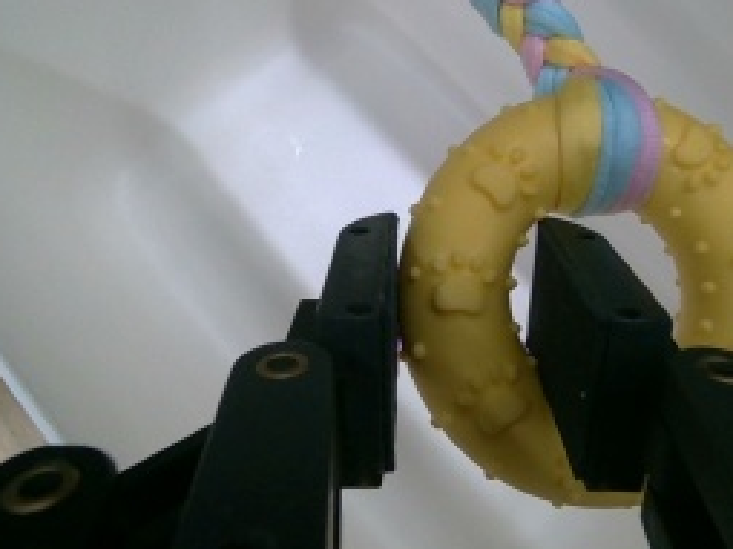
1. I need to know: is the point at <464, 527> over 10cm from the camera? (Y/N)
Y
